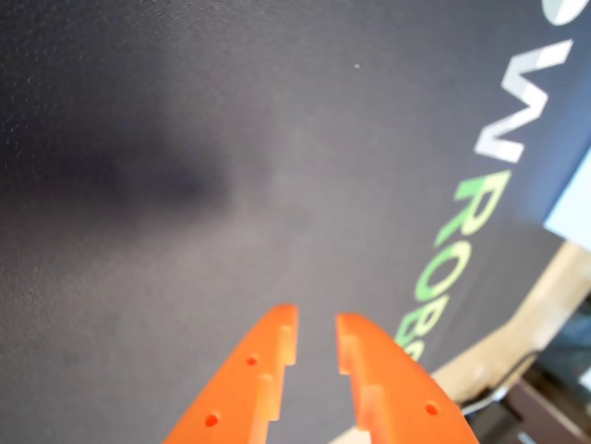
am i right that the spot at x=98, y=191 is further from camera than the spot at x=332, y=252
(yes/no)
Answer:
no
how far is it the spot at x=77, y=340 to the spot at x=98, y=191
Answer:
roughly 0.090 meters
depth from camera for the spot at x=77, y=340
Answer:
roughly 0.126 meters
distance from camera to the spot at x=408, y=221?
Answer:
roughly 0.217 meters
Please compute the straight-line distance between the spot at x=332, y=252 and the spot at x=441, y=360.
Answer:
roughly 0.430 meters
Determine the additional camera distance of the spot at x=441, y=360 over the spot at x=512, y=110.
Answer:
roughly 0.215 meters
